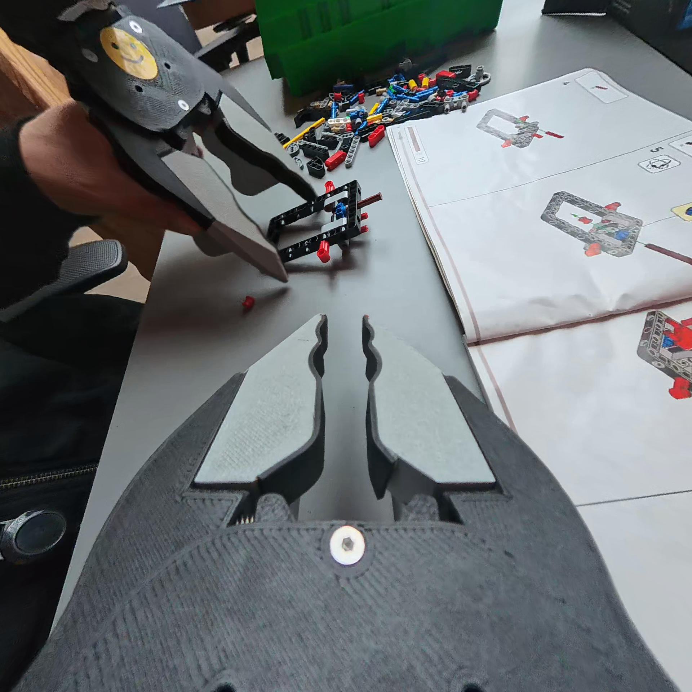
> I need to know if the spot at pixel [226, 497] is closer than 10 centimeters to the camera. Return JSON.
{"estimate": true}
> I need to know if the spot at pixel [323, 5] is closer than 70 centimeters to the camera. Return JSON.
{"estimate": true}
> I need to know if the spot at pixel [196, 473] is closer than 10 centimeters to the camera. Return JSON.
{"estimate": true}
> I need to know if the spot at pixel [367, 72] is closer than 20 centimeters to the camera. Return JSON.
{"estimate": false}
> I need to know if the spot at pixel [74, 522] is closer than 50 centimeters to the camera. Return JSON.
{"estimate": true}
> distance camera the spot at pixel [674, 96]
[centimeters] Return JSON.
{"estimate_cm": 23.1}
